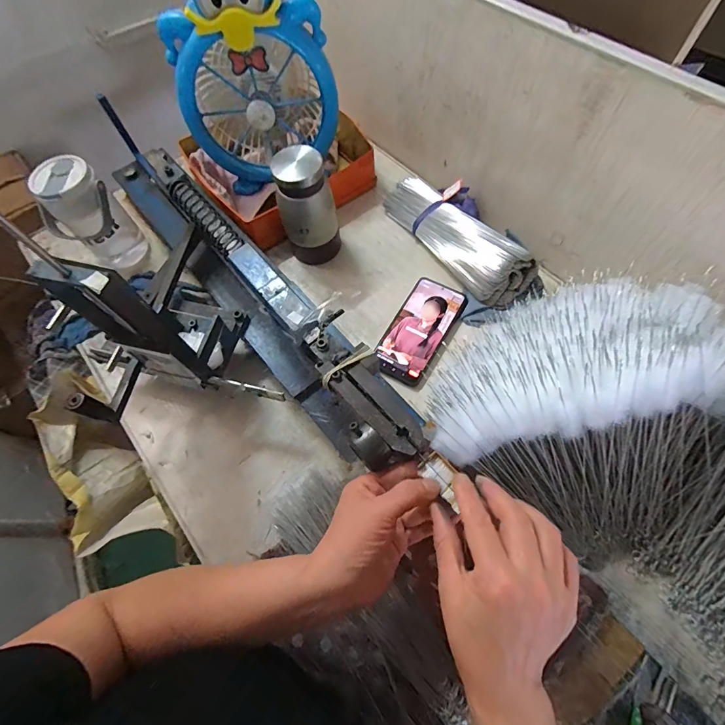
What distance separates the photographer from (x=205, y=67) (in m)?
0.604

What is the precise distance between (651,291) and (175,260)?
588mm

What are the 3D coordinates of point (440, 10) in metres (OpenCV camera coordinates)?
(0.099, -0.445, 0.489)

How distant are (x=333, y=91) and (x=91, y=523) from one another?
75.3 cm

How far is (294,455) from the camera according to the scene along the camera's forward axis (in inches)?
19.36

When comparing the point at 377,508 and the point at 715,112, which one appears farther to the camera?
the point at 715,112

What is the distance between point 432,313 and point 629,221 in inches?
10.01

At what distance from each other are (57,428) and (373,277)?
1.805 feet

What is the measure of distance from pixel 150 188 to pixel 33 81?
0.404 metres

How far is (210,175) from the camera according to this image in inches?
25.02

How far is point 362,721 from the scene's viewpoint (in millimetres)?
369

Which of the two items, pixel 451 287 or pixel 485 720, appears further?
pixel 451 287

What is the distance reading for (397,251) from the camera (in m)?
0.621

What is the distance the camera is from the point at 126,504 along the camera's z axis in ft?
2.086

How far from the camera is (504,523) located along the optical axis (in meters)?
0.269

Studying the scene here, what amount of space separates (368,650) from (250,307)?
0.418 metres

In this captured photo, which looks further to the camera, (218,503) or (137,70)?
(137,70)

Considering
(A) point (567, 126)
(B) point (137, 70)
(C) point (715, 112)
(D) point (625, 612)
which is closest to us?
(C) point (715, 112)

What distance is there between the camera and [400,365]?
0.528m

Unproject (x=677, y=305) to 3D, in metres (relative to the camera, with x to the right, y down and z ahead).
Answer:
(0.329, -0.060, 0.405)

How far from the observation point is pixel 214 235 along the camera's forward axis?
445 millimetres

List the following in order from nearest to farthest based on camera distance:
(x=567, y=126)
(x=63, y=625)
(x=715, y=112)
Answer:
(x=63, y=625), (x=715, y=112), (x=567, y=126)

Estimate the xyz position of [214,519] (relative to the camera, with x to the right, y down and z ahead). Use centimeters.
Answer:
(-17.6, 18.6, 46.1)
